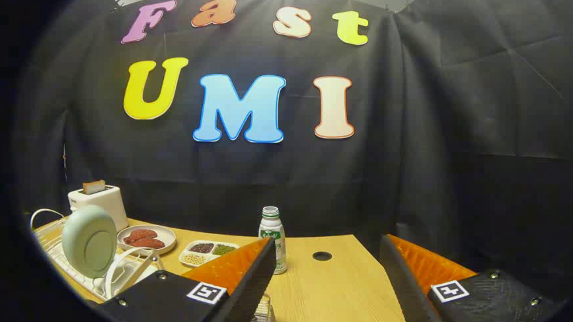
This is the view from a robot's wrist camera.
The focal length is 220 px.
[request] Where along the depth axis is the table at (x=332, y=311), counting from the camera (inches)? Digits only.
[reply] 11.1
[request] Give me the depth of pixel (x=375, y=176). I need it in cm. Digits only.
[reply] 82.0
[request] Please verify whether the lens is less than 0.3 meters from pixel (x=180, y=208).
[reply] No
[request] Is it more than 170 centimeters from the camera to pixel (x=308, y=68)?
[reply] No
